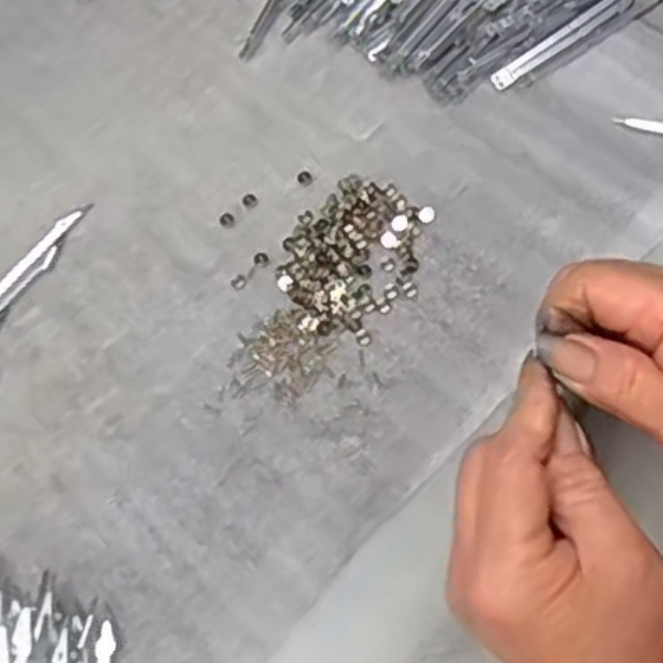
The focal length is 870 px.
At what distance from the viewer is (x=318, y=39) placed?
446 mm

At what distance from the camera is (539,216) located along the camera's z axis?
388 millimetres

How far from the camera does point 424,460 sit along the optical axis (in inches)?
14.37

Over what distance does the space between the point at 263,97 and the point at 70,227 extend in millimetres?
112

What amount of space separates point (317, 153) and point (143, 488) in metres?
0.172

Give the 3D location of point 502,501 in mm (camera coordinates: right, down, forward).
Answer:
(51, 50, 260)

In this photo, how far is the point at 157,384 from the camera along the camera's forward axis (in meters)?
0.411

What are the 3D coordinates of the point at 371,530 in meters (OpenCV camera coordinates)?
(0.018, 0.079, 0.361)

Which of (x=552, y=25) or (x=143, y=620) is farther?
(x=552, y=25)

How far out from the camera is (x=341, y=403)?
0.387m

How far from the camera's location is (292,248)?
41.4 centimetres

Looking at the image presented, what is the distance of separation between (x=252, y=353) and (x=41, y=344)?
0.331ft

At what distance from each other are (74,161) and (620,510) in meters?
0.319

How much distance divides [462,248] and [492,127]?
0.064 metres

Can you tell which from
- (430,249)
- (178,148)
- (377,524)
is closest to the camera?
(377,524)

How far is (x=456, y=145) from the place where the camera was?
41.2 cm

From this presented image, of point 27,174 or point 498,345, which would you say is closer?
point 498,345

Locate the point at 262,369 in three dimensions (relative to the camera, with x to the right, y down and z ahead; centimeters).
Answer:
(-2.9, 1.6, 40.1)

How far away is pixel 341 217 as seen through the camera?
0.413 meters

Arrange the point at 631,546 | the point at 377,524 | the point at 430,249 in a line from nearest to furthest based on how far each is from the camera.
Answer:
the point at 631,546
the point at 377,524
the point at 430,249

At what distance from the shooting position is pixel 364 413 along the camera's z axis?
383 mm

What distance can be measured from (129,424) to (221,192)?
116 mm

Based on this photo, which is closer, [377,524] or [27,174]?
[377,524]
